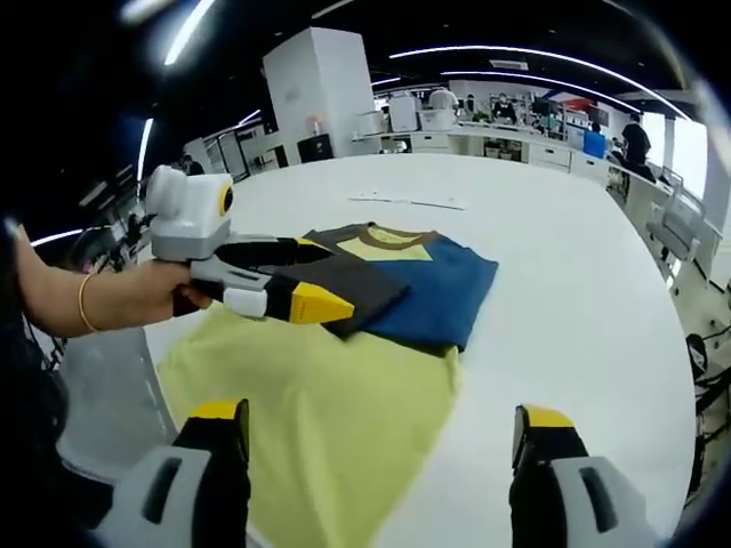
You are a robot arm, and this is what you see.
Order point (222, 327) and point (522, 332) by distance to the camera: which is closest?
Options: point (522, 332) | point (222, 327)
point (522, 332)
Distance of point (540, 171) from the lens?
Options: 59.8 centimetres | 133.6 centimetres | 40.0 centimetres | 89.4 centimetres
59.8 centimetres
What's the camera-distance offset of point (467, 325) beyond point (197, 185)?
Options: 3.0 centimetres | 8.9 centimetres | 5.1 centimetres
8.9 centimetres
Quick one: depth of point (241, 288)?
Options: 8.6 centimetres | 14.1 centimetres
14.1 centimetres
Guess how far point (420, 179) is from the lens.
Options: 60.8 centimetres | 35.7 centimetres | 21.0 centimetres | 12.3 centimetres
60.8 centimetres
For the log: distance between point (197, 185) and point (241, 288)?
Options: 4.9 centimetres | 9.1 centimetres
9.1 centimetres
